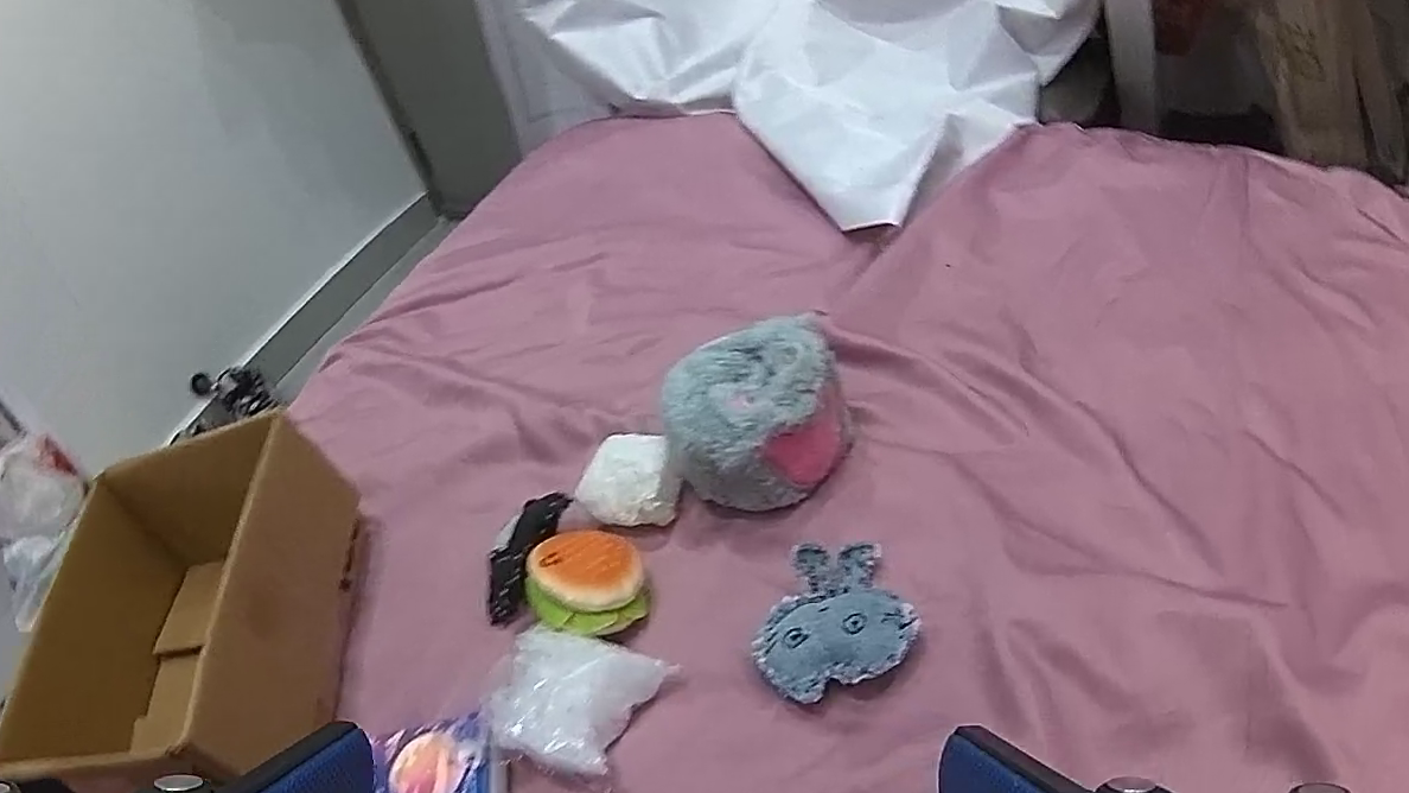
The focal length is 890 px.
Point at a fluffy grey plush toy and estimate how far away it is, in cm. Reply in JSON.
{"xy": [757, 423], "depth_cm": 35.0}
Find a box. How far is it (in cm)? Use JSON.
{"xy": [243, 562], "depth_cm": 35.9}
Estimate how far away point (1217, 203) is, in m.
0.425
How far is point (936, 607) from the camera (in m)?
0.326
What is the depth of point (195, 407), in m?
1.407
